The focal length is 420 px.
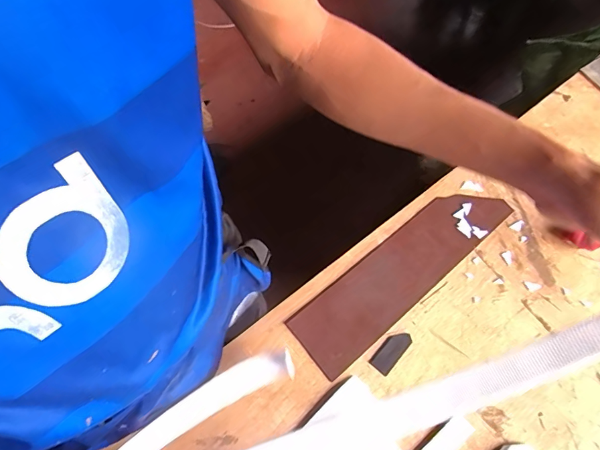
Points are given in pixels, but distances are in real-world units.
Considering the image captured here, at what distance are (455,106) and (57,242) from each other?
306 mm

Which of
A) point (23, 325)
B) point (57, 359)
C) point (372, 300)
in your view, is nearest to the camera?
point (23, 325)

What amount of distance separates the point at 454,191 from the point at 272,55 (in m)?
0.464

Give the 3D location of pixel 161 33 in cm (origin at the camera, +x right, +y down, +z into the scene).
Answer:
(-7.3, -10.1, 21.8)

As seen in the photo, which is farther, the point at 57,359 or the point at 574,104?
the point at 574,104

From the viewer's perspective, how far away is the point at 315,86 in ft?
1.235

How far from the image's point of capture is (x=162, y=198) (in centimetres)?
27.9

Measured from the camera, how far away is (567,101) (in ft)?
2.788

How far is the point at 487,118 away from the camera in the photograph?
33.4cm

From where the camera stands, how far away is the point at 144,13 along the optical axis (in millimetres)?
204

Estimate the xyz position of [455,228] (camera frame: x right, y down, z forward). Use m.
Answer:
(0.251, 0.005, 0.676)

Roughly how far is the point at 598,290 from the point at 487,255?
163 millimetres

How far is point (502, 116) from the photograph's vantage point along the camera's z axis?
1.092 ft

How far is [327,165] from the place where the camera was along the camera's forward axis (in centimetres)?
180.9

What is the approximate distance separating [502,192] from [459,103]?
1.428ft

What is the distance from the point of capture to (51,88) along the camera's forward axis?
0.616 feet

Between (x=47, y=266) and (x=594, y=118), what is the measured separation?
0.940m

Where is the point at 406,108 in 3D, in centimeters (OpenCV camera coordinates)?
(9.3, -10.1, 36.4)

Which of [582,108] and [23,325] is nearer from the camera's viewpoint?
[23,325]

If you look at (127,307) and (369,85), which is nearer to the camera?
(127,307)

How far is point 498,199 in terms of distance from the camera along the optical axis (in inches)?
28.00

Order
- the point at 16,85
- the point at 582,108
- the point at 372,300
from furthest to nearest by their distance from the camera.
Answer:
the point at 582,108 > the point at 372,300 > the point at 16,85

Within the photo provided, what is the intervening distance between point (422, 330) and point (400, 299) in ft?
0.168
